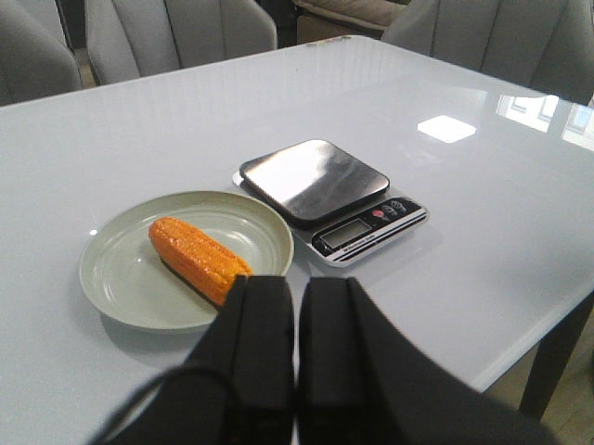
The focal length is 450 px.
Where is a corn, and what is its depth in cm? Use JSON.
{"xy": [205, 263], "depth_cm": 39.4}
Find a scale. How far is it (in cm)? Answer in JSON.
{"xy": [339, 206], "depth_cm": 48.2}
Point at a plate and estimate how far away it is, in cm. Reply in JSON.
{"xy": [126, 282], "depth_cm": 42.3}
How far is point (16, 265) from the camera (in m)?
0.455
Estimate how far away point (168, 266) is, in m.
0.444
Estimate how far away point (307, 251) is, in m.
0.471
